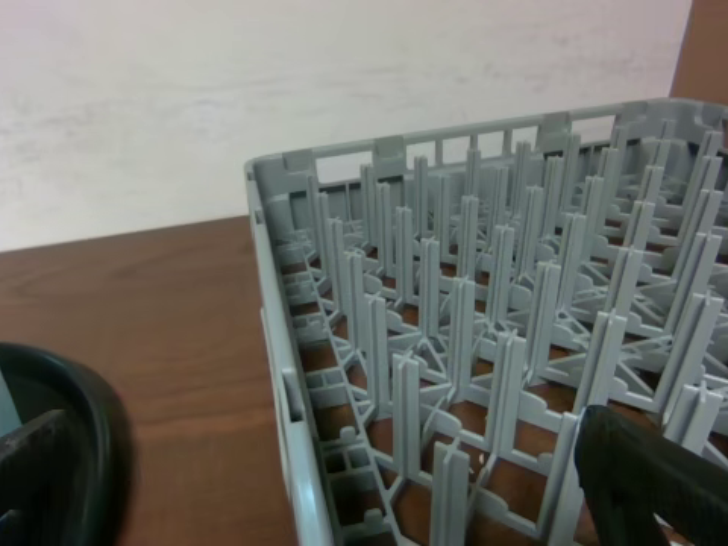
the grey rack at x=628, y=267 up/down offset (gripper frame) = 5cm down.
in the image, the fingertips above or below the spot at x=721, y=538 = Above.
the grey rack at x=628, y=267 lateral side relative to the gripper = Right.
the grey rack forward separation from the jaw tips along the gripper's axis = 20cm.
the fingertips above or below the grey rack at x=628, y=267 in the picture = Below.
